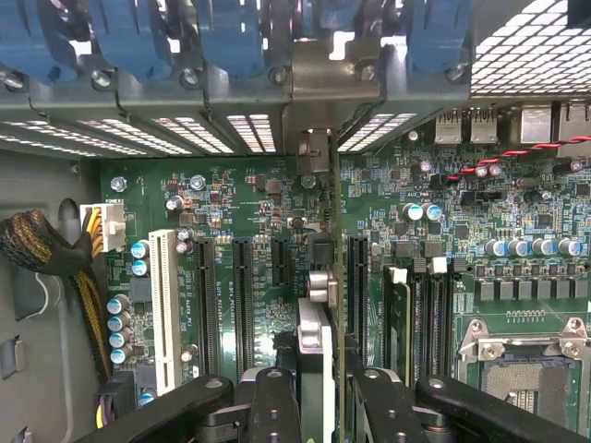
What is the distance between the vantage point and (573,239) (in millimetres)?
199

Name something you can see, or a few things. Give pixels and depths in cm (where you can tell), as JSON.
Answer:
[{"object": "processor socket", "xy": [526, 369], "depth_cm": 20.2}, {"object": "gpu", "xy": [319, 341]}, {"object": "motherboard", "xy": [250, 198], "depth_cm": 19.4}]

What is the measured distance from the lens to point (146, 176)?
192 mm

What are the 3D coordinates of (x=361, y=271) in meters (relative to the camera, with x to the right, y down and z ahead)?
(0.036, 0.024, 0.193)

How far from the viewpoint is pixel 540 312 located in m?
0.201

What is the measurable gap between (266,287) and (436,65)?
14.5 centimetres

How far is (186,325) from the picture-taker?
0.648 ft

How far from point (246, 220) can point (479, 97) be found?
4.95 inches

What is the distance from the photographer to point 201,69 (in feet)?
0.268

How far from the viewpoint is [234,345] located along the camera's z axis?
0.199 meters

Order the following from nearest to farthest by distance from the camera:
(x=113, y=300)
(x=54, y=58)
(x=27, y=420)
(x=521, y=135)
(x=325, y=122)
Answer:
(x=54, y=58) < (x=325, y=122) < (x=27, y=420) < (x=521, y=135) < (x=113, y=300)

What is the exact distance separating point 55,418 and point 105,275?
69 mm

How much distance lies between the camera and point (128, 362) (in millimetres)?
199

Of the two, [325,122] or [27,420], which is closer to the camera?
[325,122]

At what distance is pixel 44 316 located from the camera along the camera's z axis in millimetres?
158

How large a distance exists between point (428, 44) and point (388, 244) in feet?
0.441

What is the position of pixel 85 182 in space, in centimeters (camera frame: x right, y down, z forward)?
(-10.9, -2.3, 18.8)

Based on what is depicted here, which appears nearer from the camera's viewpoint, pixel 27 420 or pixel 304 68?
pixel 304 68
